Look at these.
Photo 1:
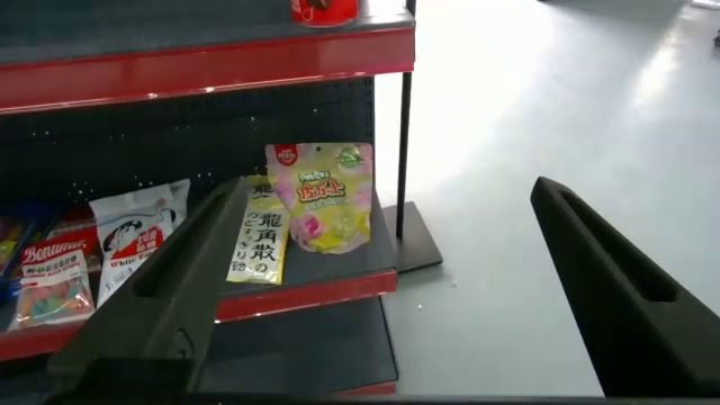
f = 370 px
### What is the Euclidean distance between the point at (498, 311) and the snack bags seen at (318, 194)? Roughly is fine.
Approximately 0.81 meters.

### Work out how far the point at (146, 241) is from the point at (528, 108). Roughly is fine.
Approximately 1.79 meters.

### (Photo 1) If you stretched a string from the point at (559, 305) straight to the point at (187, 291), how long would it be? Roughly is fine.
Approximately 1.31 meters.

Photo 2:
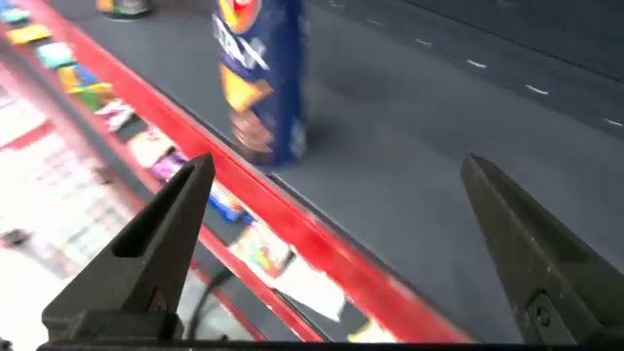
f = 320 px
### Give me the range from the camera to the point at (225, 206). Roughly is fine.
Approximately 0.72 meters.

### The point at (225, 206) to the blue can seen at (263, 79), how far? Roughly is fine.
Approximately 0.55 meters.

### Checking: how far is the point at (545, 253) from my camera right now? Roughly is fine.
Approximately 0.08 meters.

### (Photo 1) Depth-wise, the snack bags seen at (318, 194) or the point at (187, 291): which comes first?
The point at (187, 291).

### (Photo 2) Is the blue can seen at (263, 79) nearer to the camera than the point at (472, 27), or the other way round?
The blue can seen at (263, 79).

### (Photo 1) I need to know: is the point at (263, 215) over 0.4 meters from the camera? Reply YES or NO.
YES.

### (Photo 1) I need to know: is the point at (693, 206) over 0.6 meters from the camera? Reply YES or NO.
YES.

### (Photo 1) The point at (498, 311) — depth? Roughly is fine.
Approximately 1.15 meters.

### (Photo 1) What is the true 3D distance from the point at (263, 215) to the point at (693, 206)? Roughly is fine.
Approximately 1.70 meters.

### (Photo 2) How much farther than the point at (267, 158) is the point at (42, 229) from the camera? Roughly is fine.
Approximately 0.97 meters.

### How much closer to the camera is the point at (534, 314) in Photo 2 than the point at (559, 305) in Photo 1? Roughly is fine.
1.09 meters.

